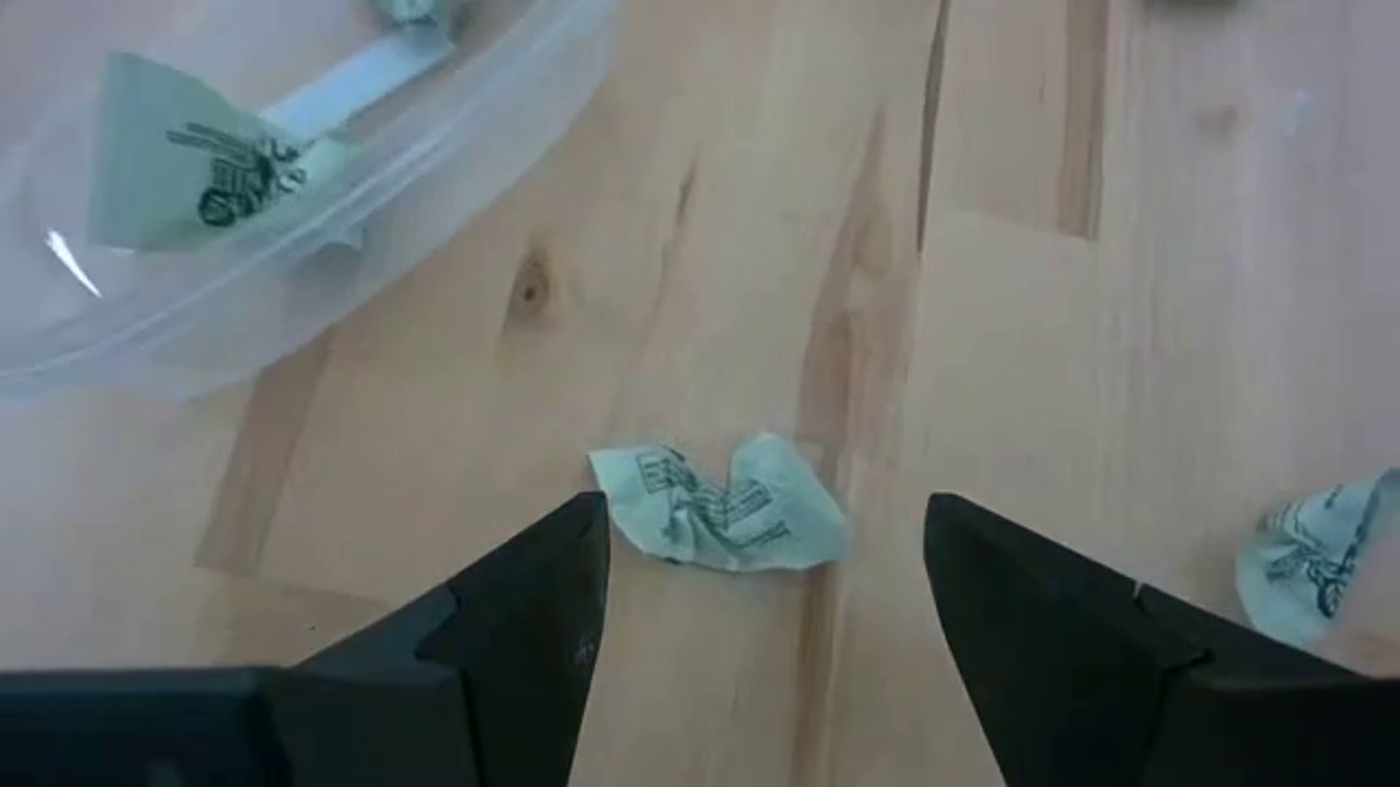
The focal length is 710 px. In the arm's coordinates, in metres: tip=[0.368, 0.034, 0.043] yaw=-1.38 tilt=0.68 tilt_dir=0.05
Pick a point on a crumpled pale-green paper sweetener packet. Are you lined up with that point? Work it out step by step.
Crumpled pale-green paper sweetener packet: pixel (716, 506)
Spot straight below the gripper: (735, 554)
Offset right in the picture ≈ -0.004 m
Offset up in the picture ≈ 0.010 m
Picture right, in the arm's axes = (cos(yaw), sin(yaw)) = (cos(-1.38), sin(-1.38)) = (0.190, -0.982)
Picture up, in the arm's axes = (-sin(yaw), cos(yaw)) = (0.982, 0.190)
Move = offset right × picture right + offset up × picture up = -0.004 × (0.190, -0.982) + 0.010 × (0.982, 0.190) = (0.009, 0.006) m
Target = tip + move = (0.368, 0.034) + (0.009, 0.006) = (0.377, 0.040) m
Distance to move = √(0.009² + 0.006²) = 0.011 m
Lined up (within 0.02 m)? 0.011 < 0.02, so yes
